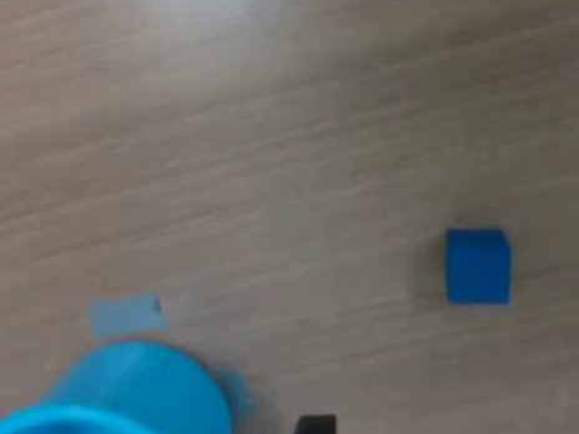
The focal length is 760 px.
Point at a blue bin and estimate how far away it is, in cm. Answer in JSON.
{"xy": [137, 403], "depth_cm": 29.5}
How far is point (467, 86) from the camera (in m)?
0.325
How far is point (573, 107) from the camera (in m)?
0.327
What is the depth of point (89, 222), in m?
0.340
